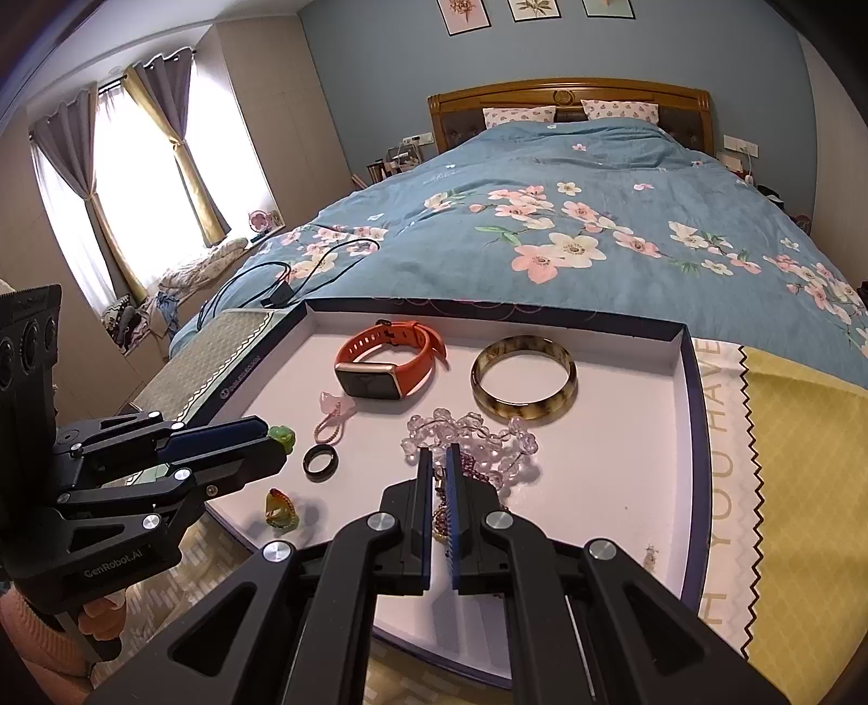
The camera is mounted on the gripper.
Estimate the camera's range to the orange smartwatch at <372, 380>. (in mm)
195 millimeters.
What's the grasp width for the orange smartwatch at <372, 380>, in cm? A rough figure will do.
7 centimeters.
